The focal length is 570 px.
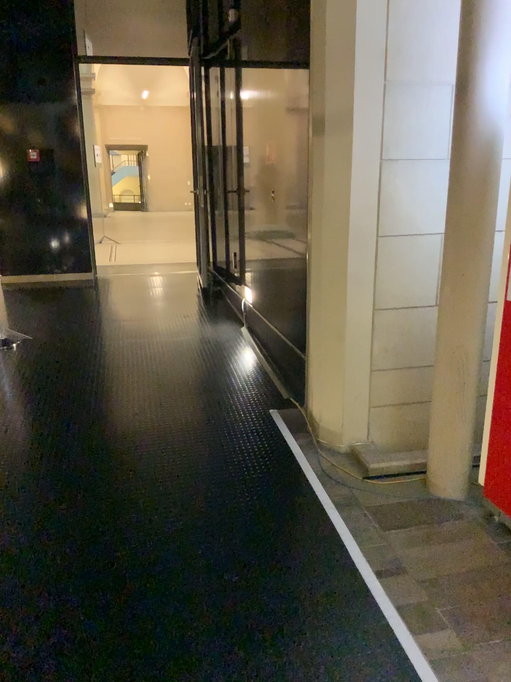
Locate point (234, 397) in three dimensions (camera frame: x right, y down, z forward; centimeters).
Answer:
(-13, 42, 371)

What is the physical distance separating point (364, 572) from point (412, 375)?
141 centimetres

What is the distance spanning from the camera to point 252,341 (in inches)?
185

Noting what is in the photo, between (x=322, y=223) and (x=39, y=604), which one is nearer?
(x=39, y=604)

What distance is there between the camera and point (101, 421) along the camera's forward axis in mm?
3387

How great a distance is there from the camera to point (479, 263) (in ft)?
8.15

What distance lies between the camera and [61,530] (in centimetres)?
243

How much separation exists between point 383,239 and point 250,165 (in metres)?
1.51

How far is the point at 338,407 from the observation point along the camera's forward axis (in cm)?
326

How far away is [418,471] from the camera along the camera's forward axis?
3.08 m

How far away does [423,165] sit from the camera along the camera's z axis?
3.01 m

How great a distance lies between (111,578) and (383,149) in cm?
238

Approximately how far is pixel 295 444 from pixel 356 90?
1884 mm

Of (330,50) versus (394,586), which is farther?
(330,50)

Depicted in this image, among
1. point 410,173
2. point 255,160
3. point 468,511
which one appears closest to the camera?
point 468,511

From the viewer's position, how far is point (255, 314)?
4.82 meters

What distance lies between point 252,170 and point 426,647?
3245 millimetres

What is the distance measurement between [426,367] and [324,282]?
817mm

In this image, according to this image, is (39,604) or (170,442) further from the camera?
(170,442)

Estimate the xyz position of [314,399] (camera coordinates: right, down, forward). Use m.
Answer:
(0.36, 0.40, 3.41)

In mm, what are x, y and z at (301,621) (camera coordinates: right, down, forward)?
(162, 1000, 1970)

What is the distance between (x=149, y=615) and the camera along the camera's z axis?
79.1 inches

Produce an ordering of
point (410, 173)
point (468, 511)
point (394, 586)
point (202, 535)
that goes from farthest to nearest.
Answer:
1. point (410, 173)
2. point (468, 511)
3. point (202, 535)
4. point (394, 586)
